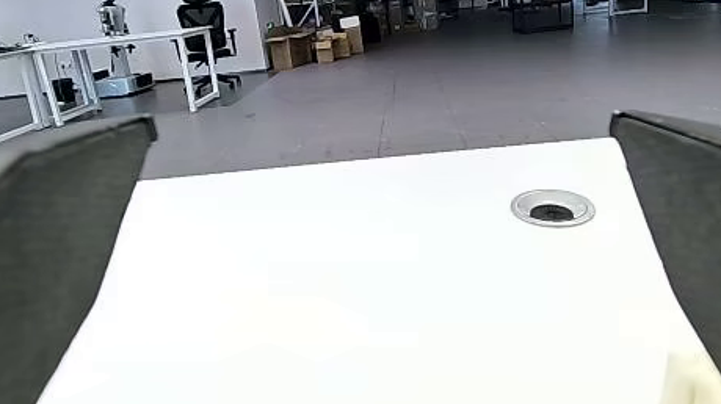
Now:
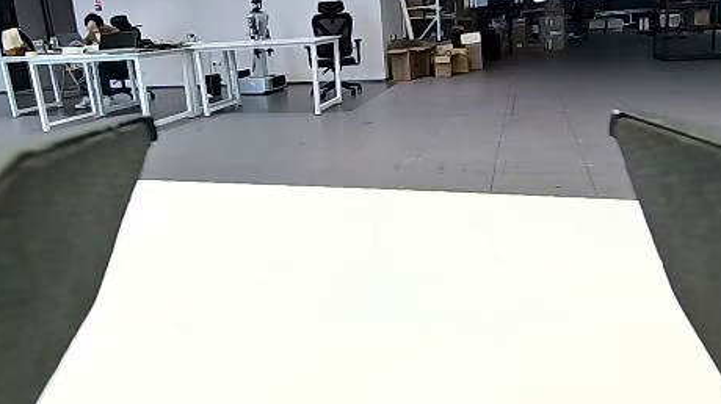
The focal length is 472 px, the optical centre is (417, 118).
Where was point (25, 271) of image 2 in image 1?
on the gripper
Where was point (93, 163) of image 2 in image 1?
on the gripper
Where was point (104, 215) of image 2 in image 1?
on the gripper
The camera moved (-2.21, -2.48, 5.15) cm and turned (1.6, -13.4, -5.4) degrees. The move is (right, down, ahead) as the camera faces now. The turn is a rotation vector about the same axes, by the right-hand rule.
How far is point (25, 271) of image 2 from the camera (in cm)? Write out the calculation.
In image 1: it moves with the camera, so can't triangulate
Depth ≈ 6.6 cm
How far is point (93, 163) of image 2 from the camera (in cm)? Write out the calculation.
In image 1: it moves with the camera, so can't triangulate
Depth ≈ 7.9 cm
